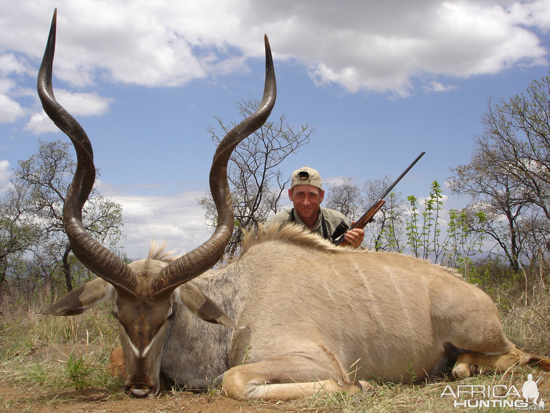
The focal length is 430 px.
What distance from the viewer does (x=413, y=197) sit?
286 inches

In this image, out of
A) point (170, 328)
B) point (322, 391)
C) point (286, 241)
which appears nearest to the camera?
point (322, 391)

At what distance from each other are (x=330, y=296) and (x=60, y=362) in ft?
8.49

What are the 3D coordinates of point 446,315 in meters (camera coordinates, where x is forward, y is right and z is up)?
(3.78, 1.51, -0.96)

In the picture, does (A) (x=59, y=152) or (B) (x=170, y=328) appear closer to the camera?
(B) (x=170, y=328)

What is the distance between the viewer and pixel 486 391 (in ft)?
10.2

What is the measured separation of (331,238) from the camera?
5.56 meters

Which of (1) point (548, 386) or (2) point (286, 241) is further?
(2) point (286, 241)

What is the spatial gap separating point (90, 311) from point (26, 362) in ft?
5.98

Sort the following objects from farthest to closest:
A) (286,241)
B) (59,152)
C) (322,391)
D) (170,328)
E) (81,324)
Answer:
(59,152) > (81,324) > (286,241) > (170,328) > (322,391)

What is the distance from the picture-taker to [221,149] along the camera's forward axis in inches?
133

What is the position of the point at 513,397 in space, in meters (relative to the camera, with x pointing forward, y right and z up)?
(2.90, 1.61, -1.29)

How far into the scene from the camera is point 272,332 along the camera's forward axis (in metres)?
3.28

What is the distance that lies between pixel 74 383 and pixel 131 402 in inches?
28.5

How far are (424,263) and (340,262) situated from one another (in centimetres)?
97

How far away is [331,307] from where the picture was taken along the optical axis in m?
3.58

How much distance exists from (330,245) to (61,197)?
9.65 meters

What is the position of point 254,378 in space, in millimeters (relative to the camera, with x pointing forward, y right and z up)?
(2863, -137, -1145)

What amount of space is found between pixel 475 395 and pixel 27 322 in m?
5.65

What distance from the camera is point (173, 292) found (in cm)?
324

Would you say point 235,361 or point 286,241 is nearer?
point 235,361

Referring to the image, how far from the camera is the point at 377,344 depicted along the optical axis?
11.9ft

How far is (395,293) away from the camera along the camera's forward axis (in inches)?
151
